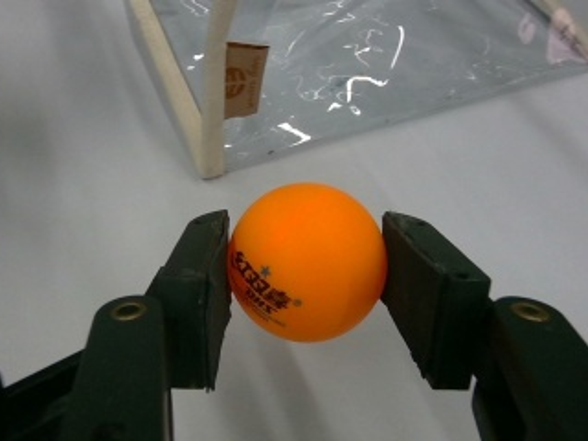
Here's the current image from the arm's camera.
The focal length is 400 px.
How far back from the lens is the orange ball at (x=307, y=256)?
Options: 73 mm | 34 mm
73 mm
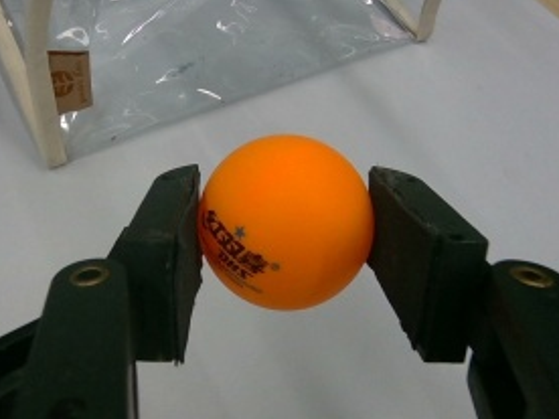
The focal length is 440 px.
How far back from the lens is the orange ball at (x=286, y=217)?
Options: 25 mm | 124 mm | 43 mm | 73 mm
73 mm
